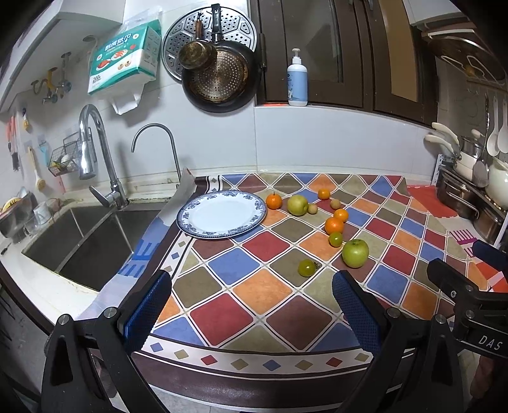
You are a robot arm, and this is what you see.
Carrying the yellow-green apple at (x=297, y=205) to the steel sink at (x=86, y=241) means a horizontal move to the left in the frame.
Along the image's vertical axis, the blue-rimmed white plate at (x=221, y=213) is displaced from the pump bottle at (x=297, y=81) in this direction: down.
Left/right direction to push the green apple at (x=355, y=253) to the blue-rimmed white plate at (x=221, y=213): left.
